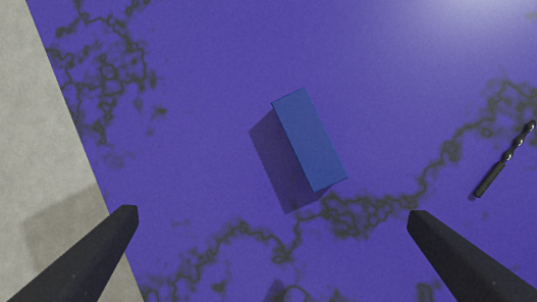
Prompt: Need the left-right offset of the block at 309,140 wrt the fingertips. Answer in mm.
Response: 25 millimetres right

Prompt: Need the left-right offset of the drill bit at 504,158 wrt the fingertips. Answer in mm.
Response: 143 millimetres right

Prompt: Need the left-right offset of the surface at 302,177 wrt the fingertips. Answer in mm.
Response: 25 millimetres right

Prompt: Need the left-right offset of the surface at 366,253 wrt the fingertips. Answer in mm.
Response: 64 millimetres right

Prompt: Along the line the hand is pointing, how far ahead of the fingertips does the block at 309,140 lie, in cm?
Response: Roughly 6.5 centimetres

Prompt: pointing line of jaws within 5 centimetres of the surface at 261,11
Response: No

